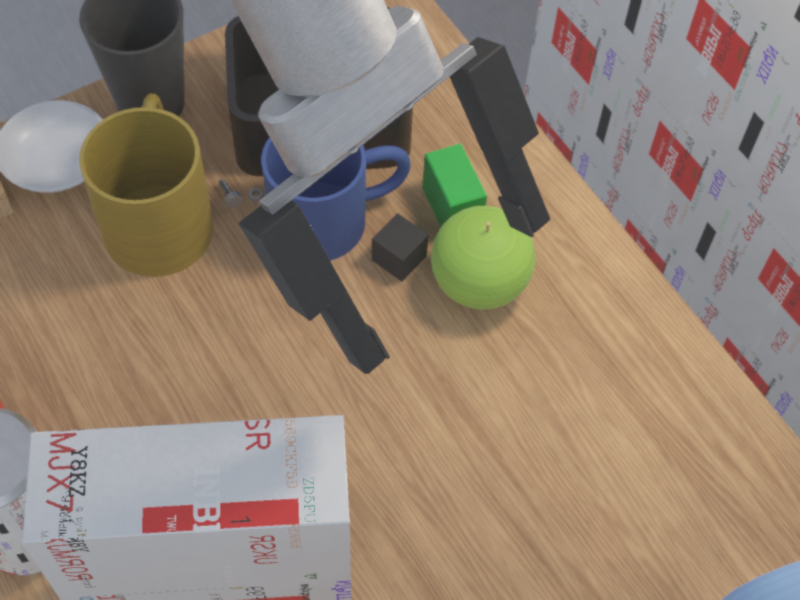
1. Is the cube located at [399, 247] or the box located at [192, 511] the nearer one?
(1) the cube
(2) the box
2
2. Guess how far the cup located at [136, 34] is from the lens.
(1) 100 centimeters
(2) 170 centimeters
1
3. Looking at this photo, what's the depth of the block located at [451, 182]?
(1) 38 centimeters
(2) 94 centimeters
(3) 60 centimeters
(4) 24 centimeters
2
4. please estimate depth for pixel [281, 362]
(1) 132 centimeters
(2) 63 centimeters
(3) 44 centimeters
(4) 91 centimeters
4
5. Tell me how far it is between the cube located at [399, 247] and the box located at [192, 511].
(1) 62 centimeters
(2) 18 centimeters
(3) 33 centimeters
3
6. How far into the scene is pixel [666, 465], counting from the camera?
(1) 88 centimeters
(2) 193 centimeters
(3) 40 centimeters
1
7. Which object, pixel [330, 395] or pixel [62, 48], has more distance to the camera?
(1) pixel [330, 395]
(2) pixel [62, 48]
2
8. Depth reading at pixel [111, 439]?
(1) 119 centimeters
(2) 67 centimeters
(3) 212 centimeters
2
